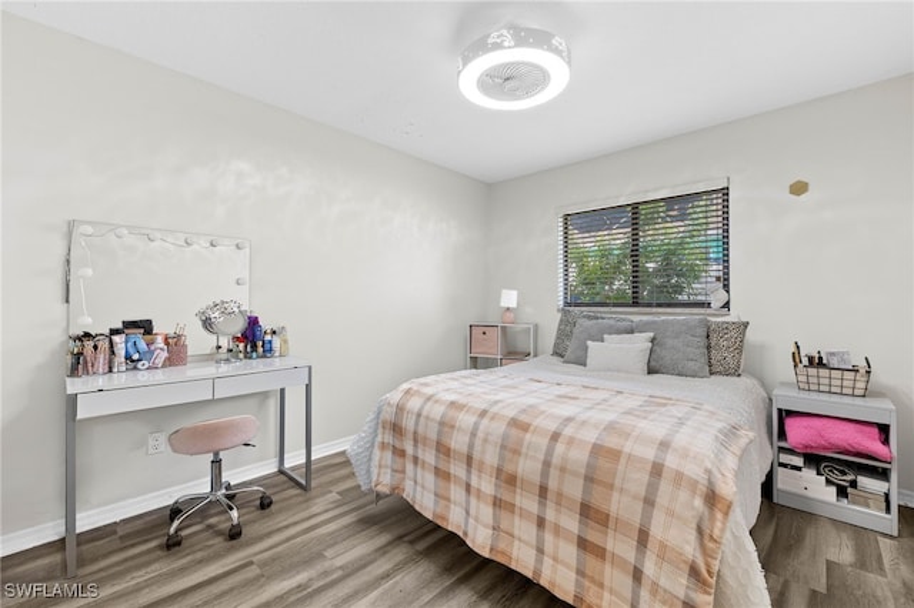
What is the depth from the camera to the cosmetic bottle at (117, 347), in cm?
214.7
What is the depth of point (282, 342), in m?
2.820
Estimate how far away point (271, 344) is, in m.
2.721
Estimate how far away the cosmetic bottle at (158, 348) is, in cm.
226.4
